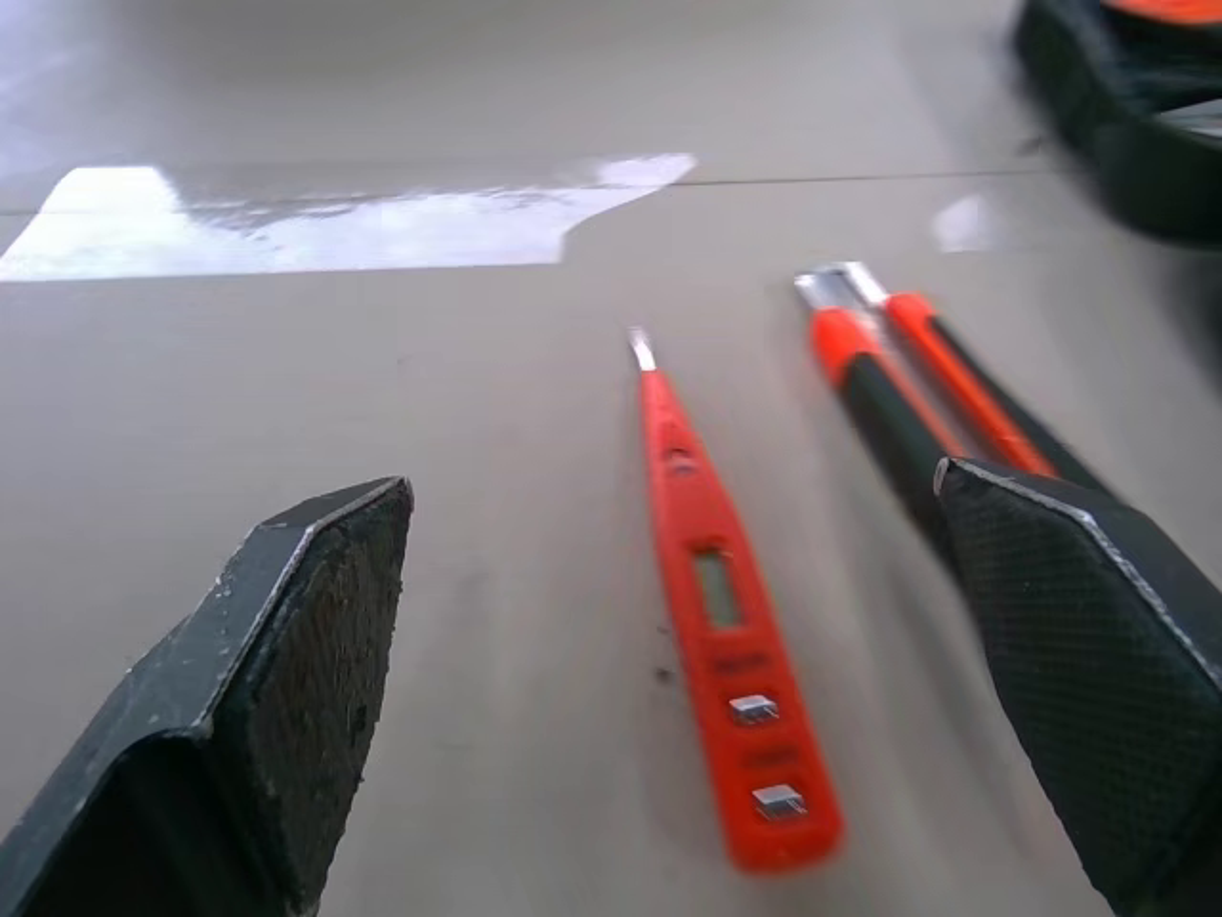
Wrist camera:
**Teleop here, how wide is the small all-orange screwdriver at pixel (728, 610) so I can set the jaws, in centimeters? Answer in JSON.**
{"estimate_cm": 1.6}

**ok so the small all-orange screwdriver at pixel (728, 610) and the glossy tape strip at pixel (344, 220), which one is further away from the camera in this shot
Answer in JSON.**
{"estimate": "glossy tape strip"}

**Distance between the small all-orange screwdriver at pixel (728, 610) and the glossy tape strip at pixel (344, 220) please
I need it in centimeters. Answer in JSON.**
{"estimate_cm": 15.7}

